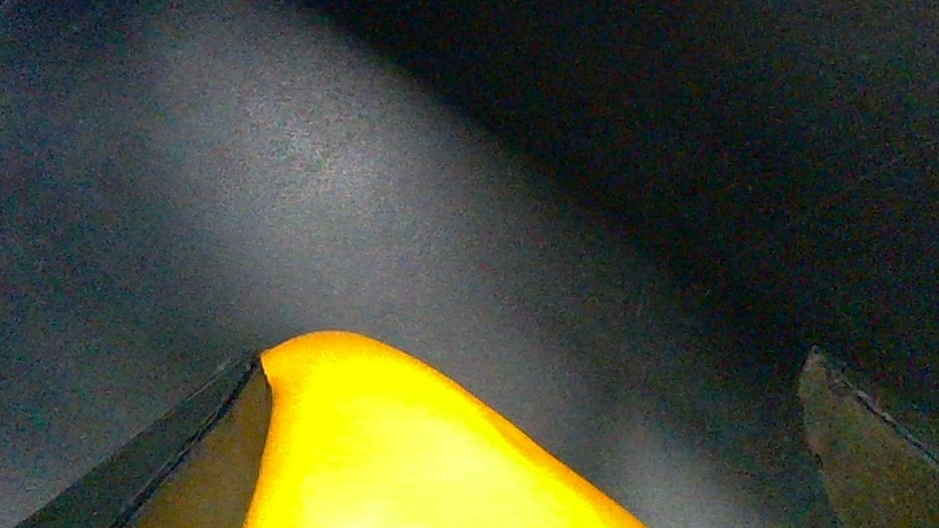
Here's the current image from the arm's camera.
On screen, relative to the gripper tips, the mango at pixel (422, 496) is lower.
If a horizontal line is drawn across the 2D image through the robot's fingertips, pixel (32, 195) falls above it.
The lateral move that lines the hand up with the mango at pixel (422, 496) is 1.4cm to the left.
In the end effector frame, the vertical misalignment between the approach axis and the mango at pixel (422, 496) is 0.4cm down.
